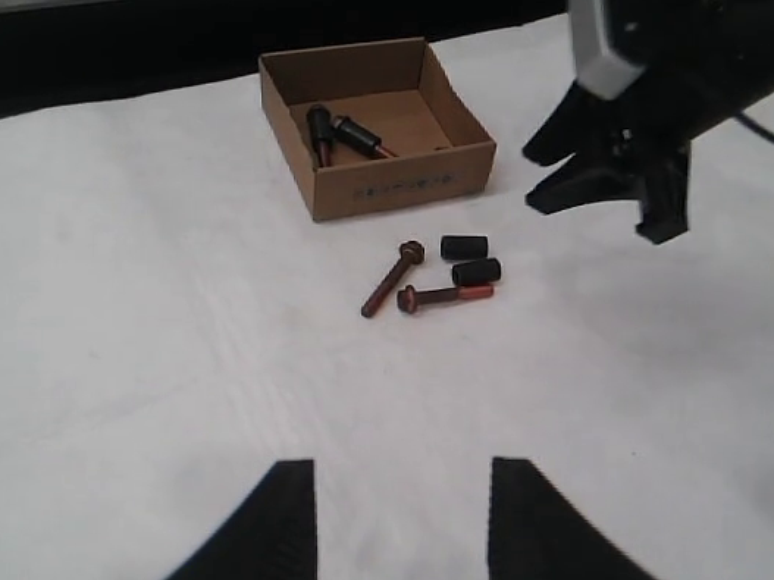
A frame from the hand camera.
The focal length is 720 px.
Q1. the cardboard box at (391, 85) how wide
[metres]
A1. Approximately 0.153 m.

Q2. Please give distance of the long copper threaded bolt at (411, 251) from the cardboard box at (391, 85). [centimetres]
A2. Straight line: 19.8 cm.

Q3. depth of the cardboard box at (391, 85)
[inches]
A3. It's about 25.1 in away.

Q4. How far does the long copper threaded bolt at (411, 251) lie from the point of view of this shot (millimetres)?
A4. About 516 mm.

